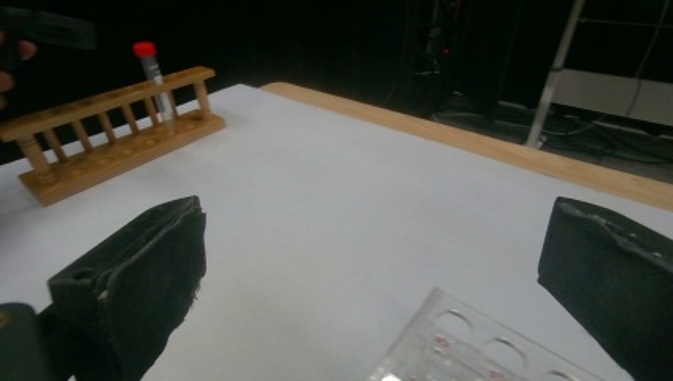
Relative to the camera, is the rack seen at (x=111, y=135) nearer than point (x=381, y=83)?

yes

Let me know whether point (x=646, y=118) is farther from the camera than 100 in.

no

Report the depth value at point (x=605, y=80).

about 1.35 m

